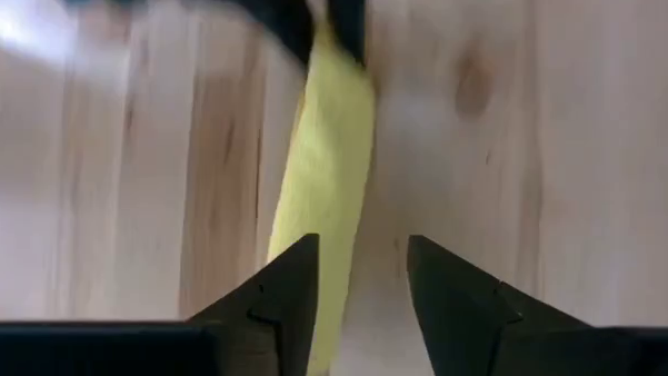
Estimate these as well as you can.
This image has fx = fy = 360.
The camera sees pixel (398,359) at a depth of 6.8 in.
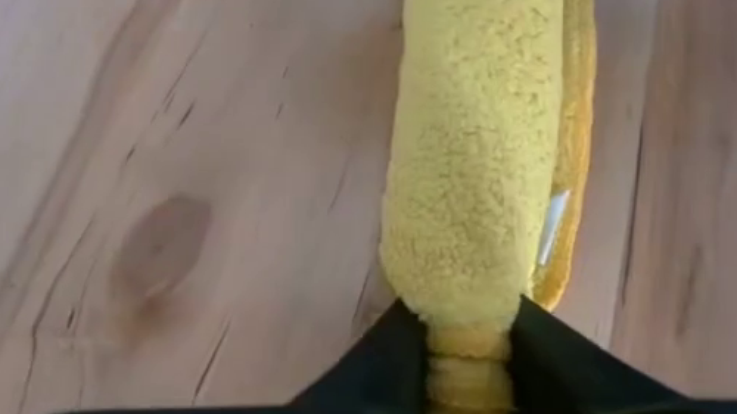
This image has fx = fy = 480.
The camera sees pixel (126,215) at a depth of 4.3 in.
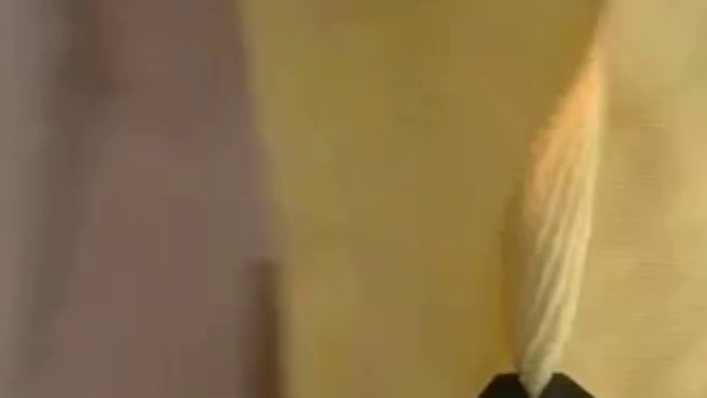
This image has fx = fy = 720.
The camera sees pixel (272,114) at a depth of 7.2 in.
